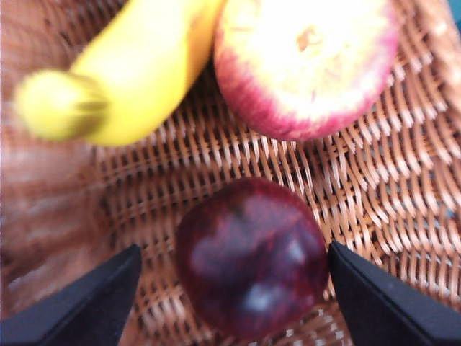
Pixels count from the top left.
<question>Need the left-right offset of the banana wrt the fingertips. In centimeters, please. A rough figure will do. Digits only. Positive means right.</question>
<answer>-4</answer>
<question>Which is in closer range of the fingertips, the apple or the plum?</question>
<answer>plum</answer>
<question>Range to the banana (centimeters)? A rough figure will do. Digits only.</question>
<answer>10</answer>
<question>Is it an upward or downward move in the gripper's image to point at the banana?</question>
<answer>up</answer>
